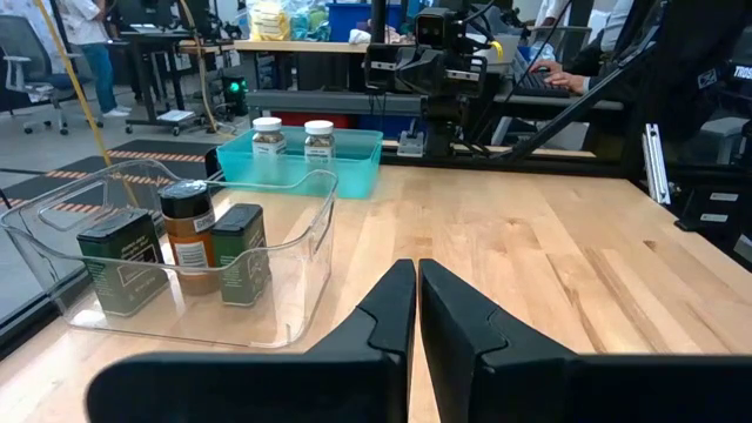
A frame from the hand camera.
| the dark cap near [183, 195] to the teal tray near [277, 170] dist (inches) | 10.6 |
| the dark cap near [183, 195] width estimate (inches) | 1.6 |
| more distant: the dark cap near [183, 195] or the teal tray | teal tray |
